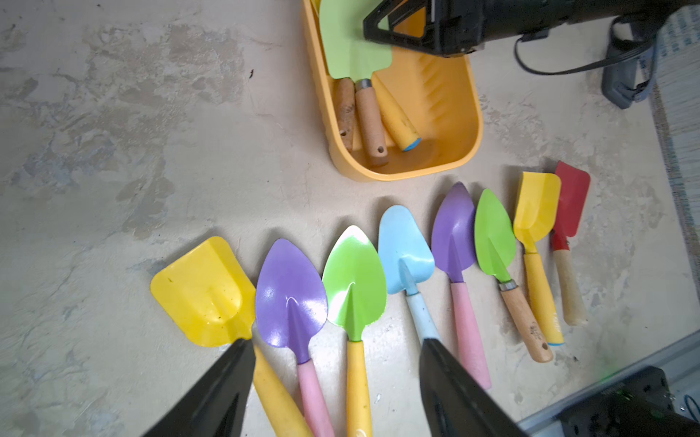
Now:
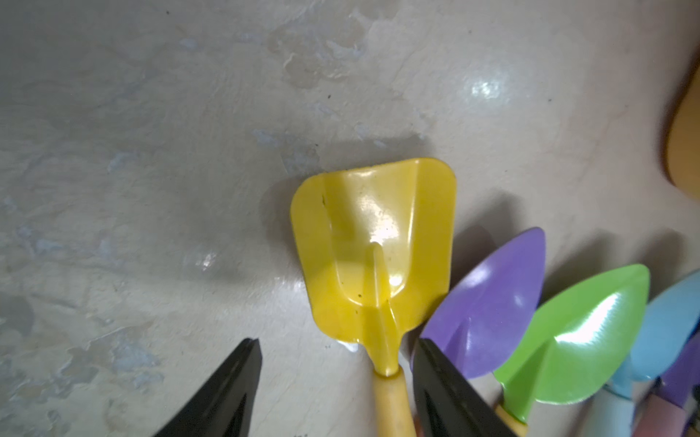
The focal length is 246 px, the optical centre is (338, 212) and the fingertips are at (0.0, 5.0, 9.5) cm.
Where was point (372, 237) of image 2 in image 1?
[207, 284]
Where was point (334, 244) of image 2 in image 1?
[189, 297]
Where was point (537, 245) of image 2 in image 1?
[284, 247]
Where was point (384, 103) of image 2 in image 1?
[187, 224]
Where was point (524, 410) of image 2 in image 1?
[355, 335]
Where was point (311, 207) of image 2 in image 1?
[164, 286]
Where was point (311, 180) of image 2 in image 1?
[157, 275]
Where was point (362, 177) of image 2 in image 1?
[183, 260]
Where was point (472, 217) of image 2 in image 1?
[261, 247]
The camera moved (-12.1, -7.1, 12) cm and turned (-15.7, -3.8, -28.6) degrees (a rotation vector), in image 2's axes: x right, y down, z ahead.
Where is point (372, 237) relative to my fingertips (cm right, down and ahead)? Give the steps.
Match in image 1: (207, 284)
Lens distortion: small
Without the rotation = (207, 284) rotated by (15.7, 3.8, 28.6) degrees = (226, 152)
Shift in x = 226 - 372 = -146 px
Pixels from centre = 226 - 338 = -112 px
Depth = (focal length * move right - pixels from centre * move ahead) / shift = (246 * (-12.1) - (-112) * 12) / (-146) = (-2976.6 - (-1344)) / (-146) = -1632.6 / (-146) = 11.2 cm
Right of the camera = (x - centre x) * depth / focal length = (372 - 338) * 11.2 / 246 = 1.5 cm
Down from the camera = (y - centre y) * depth / focal length = (237 - 212) * 11.2 / 246 = 1.1 cm
From the fingertips = (right, down, depth) - fingertips = (1.5, 1.1, 11.2) - (0.0, 5.0, 9.5) = (1.5, -3.9, 1.7) cm
Between the fingers? no
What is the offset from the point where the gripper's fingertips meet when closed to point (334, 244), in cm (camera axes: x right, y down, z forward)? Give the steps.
Match in image 1: (189, 297)
Lens distortion: small
Without the rotation = (189, 297) rotated by (15.7, 3.8, 28.6) degrees = (207, 155)
Shift in x = 207 - 334 = -127 px
Pixels from centre = 207 - 338 = -131 px
Depth = (focal length * move right - pixels from centre * move ahead) / shift = (246 * (-12.1) - (-131) * 12) / (-127) = (-2976.6 - (-1572)) / (-127) = -1404.6 / (-127) = 11.1 cm
Right of the camera = (x - centre x) * depth / focal length = (334 - 338) * 11.1 / 246 = -0.2 cm
Down from the camera = (y - centre y) * depth / focal length = (244 - 212) * 11.1 / 246 = 1.4 cm
From the fingertips = (right, down, depth) - fingertips = (-0.2, 1.4, 11.1) - (0.0, 5.0, 9.5) = (-0.2, -3.6, 1.6) cm
Between the fingers? no
